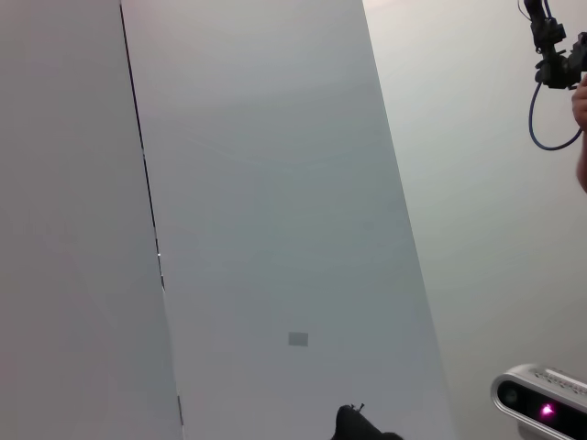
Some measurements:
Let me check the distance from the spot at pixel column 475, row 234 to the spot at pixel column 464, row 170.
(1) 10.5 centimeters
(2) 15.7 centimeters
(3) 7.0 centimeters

(2)

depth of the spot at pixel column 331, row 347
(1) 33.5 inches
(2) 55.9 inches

(1)

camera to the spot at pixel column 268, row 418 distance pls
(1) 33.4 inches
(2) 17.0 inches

(1)

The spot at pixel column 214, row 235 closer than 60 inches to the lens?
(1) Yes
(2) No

(1)

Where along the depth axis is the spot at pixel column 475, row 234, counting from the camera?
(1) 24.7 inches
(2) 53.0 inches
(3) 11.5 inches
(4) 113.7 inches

(2)

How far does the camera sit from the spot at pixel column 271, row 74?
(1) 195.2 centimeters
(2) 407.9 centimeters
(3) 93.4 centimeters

(3)

